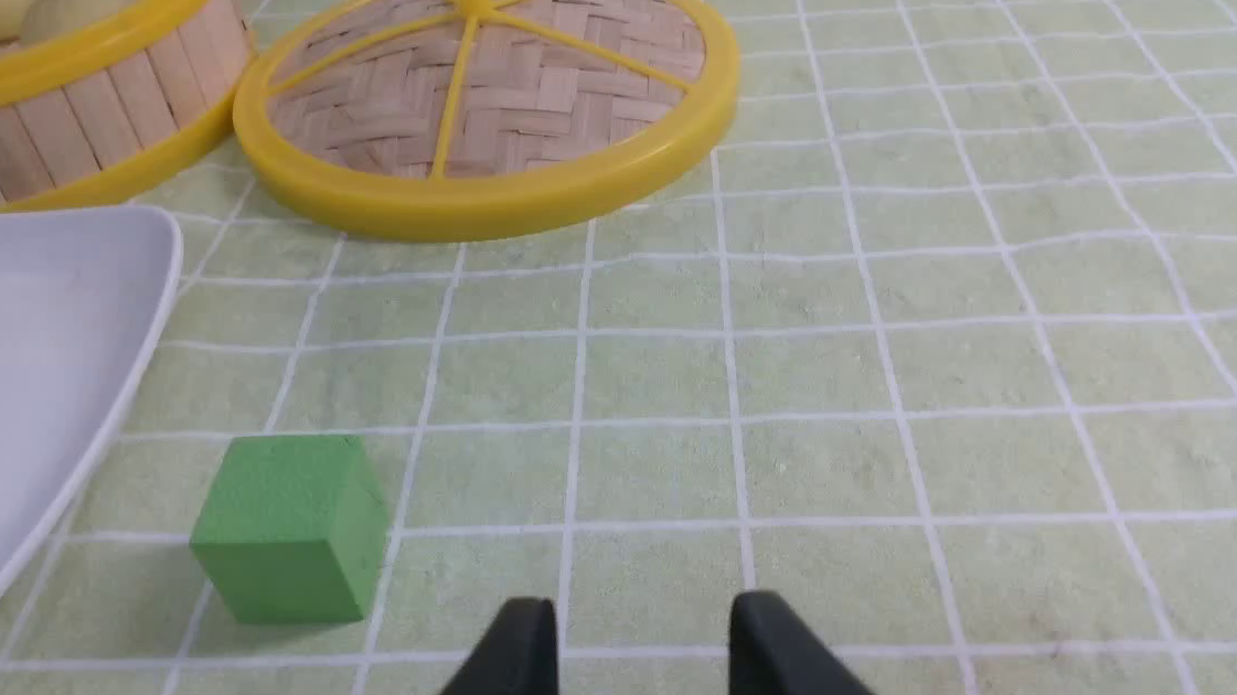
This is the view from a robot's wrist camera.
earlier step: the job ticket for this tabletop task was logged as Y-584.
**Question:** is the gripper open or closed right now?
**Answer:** open

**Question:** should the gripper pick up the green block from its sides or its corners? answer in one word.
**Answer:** sides

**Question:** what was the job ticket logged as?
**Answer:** Y-584

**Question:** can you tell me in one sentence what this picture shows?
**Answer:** a gripper's dark fingertips reach over a pale green cloth with a white grid, with a green cube, part of a white dish and yellow-rimmed woven items nearby.

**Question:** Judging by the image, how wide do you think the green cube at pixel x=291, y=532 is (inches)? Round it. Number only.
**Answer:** 2

